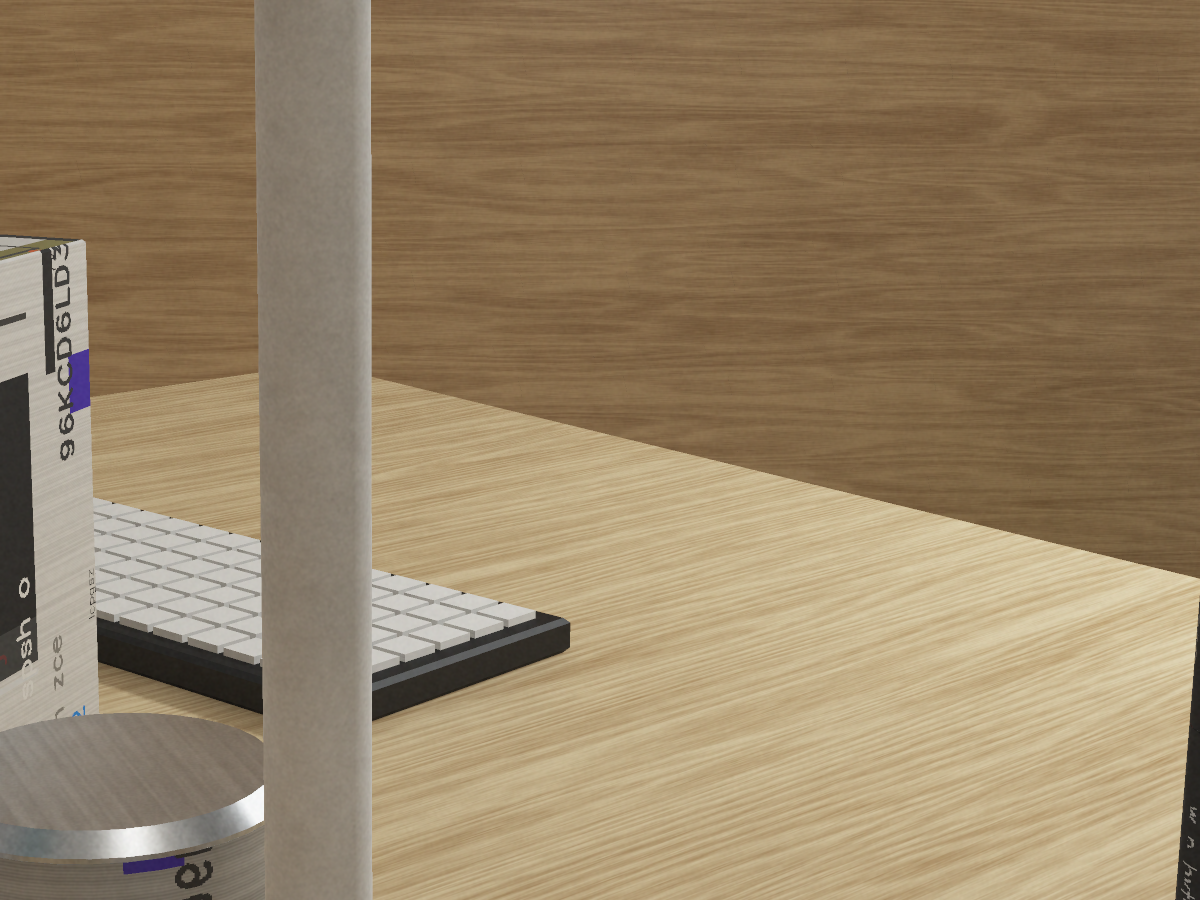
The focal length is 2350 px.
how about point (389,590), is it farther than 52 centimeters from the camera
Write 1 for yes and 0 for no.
1
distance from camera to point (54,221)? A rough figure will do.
About 325 centimeters.
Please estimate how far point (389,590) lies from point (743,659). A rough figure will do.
About 14 centimeters.
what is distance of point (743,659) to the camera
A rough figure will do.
About 90 centimeters.
